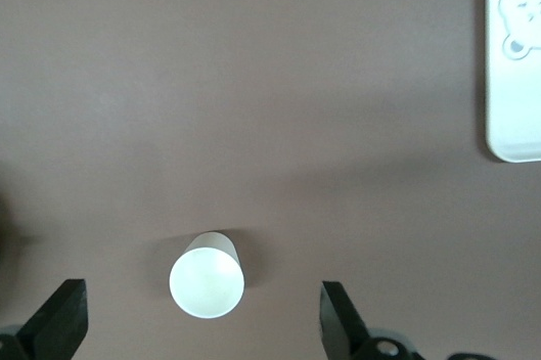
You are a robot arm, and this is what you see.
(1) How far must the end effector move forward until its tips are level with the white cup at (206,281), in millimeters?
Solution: 232 mm
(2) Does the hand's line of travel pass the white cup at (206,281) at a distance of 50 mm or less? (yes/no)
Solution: no
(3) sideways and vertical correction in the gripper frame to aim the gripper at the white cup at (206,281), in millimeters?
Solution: 13 mm to the left and 90 mm down
